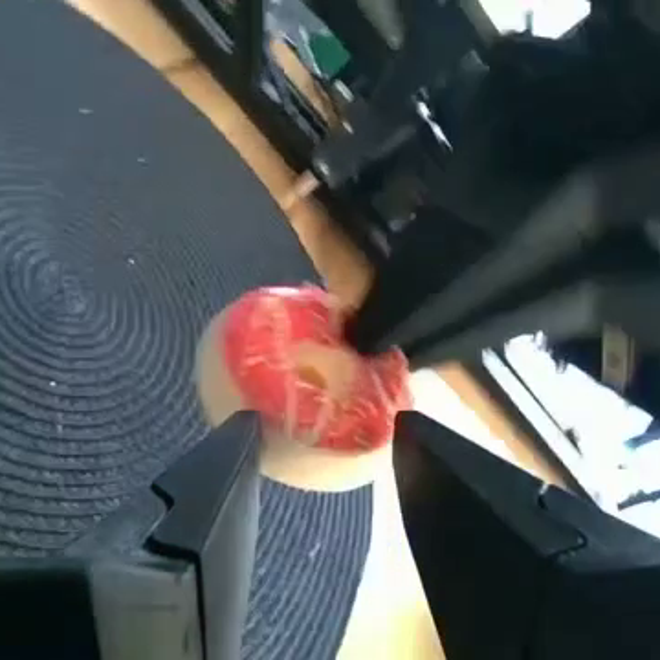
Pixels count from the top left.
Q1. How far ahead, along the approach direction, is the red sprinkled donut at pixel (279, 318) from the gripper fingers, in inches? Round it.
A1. Roughly 1 inch.

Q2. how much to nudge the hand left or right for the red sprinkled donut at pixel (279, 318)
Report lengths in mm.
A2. Should be 11 millimetres left.

